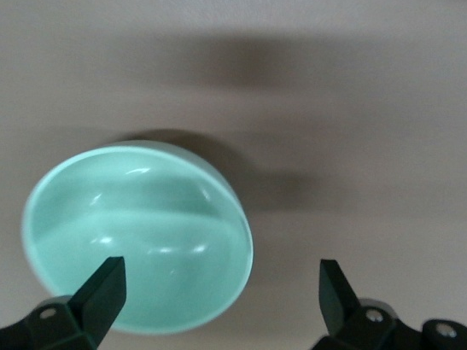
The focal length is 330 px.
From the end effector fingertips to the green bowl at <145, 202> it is 9.6 cm.
